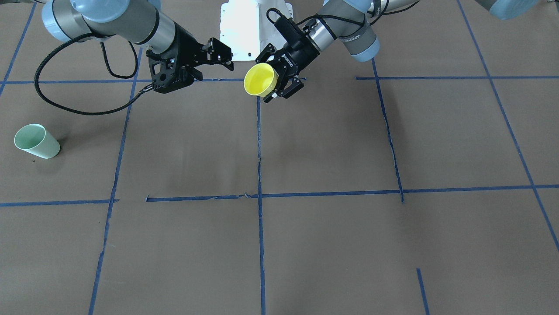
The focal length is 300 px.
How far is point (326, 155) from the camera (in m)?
0.893
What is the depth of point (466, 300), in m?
0.750
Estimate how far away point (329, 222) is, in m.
0.814
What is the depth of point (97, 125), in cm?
90.2
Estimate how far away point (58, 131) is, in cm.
88.8
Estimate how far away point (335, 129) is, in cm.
93.5
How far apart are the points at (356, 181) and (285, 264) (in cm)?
30.4
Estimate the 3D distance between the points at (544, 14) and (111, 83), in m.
1.638
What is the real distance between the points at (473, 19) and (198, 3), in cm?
104.9
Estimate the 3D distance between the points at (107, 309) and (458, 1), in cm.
156.0
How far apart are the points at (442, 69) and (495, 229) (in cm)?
55.3
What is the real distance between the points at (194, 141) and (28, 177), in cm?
45.4
